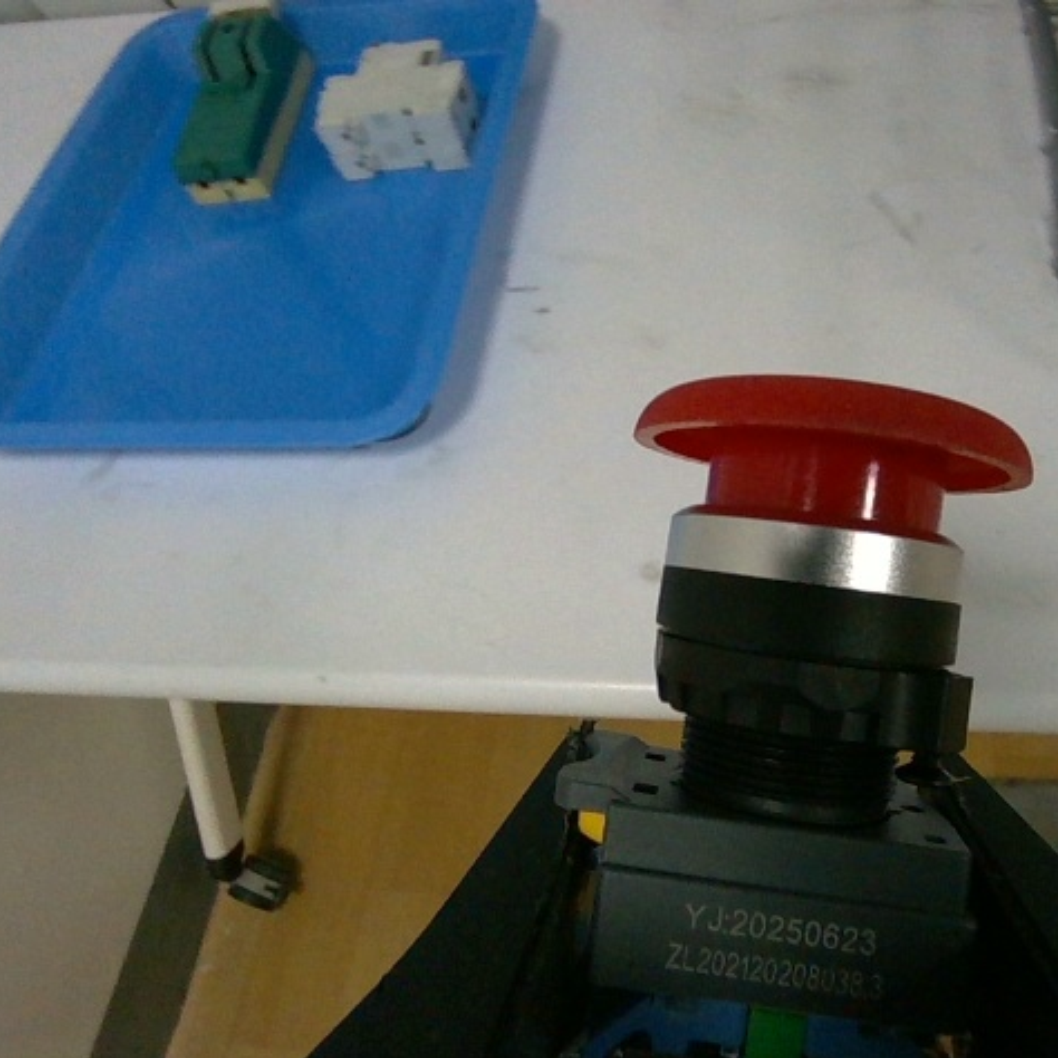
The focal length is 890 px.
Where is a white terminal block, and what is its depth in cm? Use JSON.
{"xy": [402, 117], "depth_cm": 47.8}
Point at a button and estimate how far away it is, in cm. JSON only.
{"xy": [833, 438], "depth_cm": 7.8}
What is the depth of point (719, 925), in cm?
7.2
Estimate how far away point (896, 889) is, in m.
0.073
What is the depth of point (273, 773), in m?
1.190
